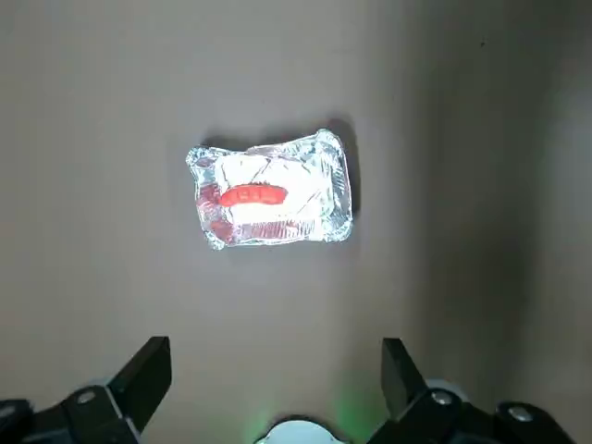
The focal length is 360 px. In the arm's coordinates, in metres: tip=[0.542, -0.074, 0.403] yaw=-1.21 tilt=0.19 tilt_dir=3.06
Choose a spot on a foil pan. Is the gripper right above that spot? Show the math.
Foil pan: at (282, 193)
Going straight down, the gripper lands at: (318, 182)
Offset right in the image ≈ -0.053 m
Offset up in the image ≈ -0.016 m
Image right, in the arm's axes = (cos(yaw), sin(yaw)) = (cos(-1.21), sin(-1.21)) = (0.353, -0.936)
Image up, in the arm's axes = (-sin(yaw), cos(yaw)) = (0.936, 0.353)
Move = offset right × image right + offset up × image up = -0.053 × (0.353, -0.936) + (-0.016) × (0.936, 0.353) = (-0.034, 0.044) m
New position = tip + move = (0.542, -0.074) + (-0.034, 0.044) = (0.508, -0.030) m
Distance to move = √((-0.034)² + 0.044²) = 0.056 m
Lined up (within 0.02 m)? 0.056 ≥ 0.02, so no
